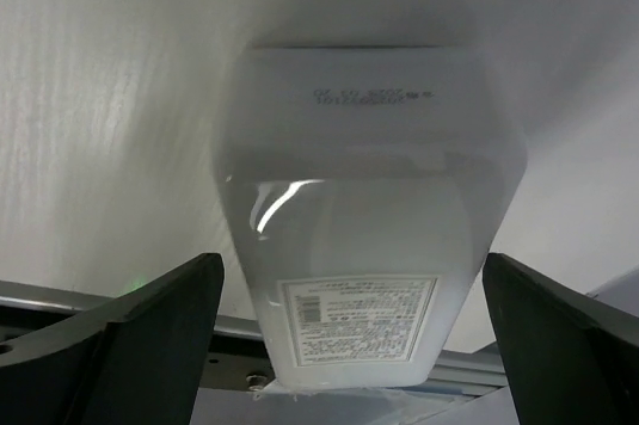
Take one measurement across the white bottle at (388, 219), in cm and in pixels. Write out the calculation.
True size ~ 7.0 cm
Edges: (227, 219), (501, 219)
Apparent size = 501 - 227 = 274 px
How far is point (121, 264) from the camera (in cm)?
20.6
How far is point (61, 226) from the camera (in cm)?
18.1
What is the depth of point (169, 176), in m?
0.163
